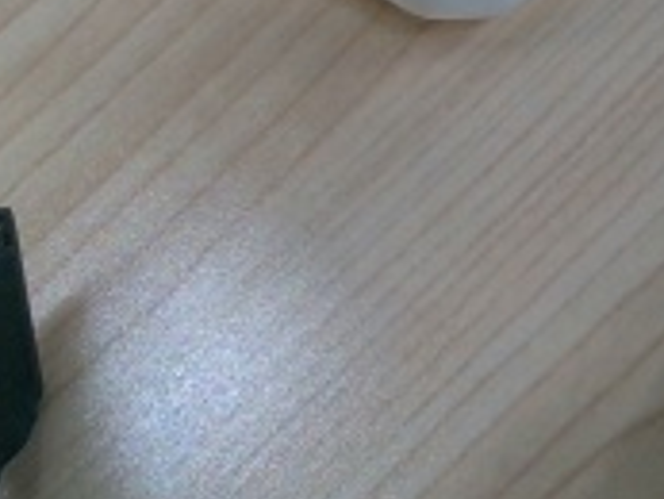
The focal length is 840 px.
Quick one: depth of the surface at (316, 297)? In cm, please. roughly 10.3 centimetres
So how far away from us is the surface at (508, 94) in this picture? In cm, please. roughly 11.3 centimetres
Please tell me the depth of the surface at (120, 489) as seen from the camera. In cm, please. roughly 9.5 centimetres
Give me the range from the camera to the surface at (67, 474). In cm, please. roughly 9.6 centimetres
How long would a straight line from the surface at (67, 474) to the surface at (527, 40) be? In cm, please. roughly 8.2 centimetres
